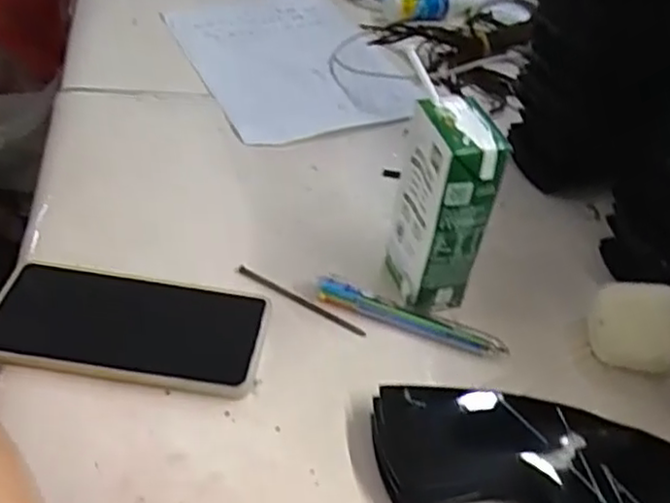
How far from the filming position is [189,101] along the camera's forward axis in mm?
619

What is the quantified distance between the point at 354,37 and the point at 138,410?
1.581 ft

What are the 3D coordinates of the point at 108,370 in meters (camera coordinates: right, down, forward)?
(-0.131, 0.069, 0.396)

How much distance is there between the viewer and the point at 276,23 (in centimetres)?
74.4

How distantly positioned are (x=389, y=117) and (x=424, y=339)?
0.253 meters

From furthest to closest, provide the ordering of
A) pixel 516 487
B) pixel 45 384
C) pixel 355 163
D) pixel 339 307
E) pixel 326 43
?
pixel 326 43 > pixel 355 163 > pixel 339 307 > pixel 45 384 > pixel 516 487

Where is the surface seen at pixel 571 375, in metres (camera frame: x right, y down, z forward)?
(0.153, 0.080, 0.438)

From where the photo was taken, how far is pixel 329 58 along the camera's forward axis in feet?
2.320

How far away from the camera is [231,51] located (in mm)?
718

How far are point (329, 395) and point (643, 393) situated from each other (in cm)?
20.1

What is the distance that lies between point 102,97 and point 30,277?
0.765 feet

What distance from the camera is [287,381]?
410mm

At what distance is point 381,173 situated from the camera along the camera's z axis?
0.571m

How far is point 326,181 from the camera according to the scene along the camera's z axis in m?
0.563

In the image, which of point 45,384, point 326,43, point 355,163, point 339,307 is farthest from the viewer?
point 326,43

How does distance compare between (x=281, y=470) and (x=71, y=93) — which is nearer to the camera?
(x=281, y=470)

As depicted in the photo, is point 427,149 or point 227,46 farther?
point 227,46

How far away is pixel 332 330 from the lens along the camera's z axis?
44.0 centimetres

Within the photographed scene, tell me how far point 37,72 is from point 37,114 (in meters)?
0.190

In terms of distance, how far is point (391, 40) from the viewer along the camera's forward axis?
72.9cm

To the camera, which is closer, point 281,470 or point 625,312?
point 281,470

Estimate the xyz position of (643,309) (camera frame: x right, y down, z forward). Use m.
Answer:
(0.196, 0.037, 0.431)

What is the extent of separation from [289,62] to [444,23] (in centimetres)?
18.1
